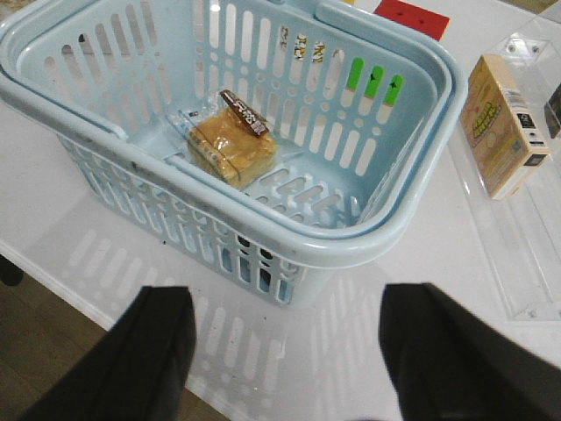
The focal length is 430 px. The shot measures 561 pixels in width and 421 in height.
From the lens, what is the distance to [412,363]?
87 millimetres

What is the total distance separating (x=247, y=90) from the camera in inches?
18.52

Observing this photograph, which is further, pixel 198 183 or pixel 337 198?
pixel 337 198

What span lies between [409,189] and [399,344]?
0.179 metres

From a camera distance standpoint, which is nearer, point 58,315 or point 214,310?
point 214,310

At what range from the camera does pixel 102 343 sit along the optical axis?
0.089 meters

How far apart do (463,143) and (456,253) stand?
0.531 feet

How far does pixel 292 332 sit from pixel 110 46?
307 millimetres

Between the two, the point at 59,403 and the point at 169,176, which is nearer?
the point at 59,403

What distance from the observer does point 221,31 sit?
1.418 feet

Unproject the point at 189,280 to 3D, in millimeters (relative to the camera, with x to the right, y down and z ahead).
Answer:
(-84, 76, 413)

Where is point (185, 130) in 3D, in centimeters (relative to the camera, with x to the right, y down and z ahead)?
(-10.8, -8.2, 50.4)

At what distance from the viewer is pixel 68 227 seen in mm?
433

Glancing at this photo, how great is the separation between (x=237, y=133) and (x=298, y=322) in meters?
0.202

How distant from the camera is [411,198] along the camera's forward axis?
0.258m

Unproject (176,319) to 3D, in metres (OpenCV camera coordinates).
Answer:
(-0.022, 0.027, 0.096)

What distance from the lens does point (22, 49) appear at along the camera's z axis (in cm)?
31.7

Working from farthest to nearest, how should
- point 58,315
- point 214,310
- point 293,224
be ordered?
1. point 58,315
2. point 214,310
3. point 293,224

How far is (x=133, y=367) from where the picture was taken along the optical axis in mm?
82

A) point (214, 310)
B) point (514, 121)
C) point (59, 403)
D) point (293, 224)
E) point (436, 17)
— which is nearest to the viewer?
point (59, 403)

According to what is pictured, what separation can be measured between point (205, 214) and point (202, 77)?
0.283 m

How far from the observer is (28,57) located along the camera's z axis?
32.1 cm

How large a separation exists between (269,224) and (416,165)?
0.348ft
